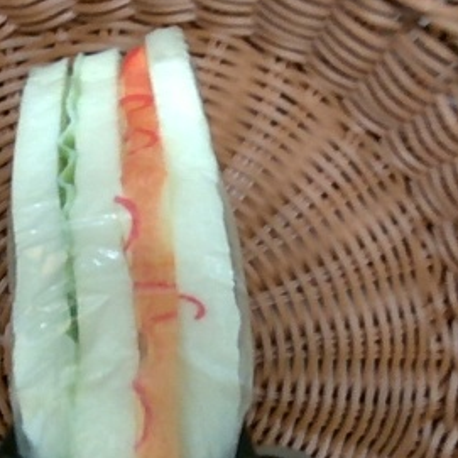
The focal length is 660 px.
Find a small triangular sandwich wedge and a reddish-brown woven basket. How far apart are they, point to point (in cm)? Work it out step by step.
Small triangular sandwich wedge: at (132, 333), depth ≈ 13.5 cm
Reddish-brown woven basket: at (443, 274), depth ≈ 22.0 cm
Offset across the image ≈ 9.7 cm
Depth offset = 22.0 − 13.5 = 8.5 cm
Straight-line distance = √(offset across the image² + depth offset²) = √(9.7² + 8.5²) = 12.9 cm
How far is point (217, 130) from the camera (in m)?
0.210
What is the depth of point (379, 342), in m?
0.220
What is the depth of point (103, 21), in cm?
20.4
